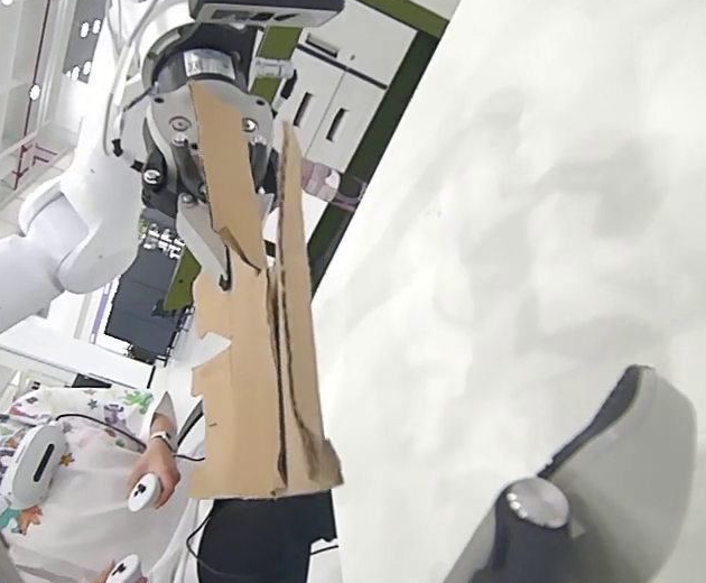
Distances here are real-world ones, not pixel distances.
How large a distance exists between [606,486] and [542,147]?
0.329 meters

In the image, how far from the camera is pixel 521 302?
13.70 inches

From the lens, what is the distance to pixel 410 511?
0.378 m

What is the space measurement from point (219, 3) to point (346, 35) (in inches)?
48.52

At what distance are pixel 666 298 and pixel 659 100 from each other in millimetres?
109

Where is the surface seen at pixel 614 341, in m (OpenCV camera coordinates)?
(0.126, 0.023, 0.274)

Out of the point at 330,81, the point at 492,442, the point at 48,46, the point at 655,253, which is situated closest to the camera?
the point at 655,253

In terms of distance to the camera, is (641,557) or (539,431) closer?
(641,557)

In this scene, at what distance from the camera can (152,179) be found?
27.5 cm

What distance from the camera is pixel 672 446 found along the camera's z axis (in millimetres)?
86

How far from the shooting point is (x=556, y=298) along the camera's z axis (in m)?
0.321

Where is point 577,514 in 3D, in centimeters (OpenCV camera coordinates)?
(3.4, 3.3, 8.2)

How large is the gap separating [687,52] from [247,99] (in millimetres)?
228

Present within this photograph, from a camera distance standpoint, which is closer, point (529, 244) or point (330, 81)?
point (529, 244)

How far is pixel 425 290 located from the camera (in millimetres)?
466

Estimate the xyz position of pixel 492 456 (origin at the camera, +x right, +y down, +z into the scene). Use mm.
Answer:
(82, 97, 323)

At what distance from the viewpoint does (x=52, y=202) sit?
0.492m

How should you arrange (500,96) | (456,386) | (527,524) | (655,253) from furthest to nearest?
1. (500,96)
2. (456,386)
3. (655,253)
4. (527,524)

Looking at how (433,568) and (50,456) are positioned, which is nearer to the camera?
(433,568)

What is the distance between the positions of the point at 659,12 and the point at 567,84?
0.214 feet

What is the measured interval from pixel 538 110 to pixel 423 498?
10.94 inches

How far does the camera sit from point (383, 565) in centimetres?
38.4

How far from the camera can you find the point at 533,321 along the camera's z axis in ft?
1.087
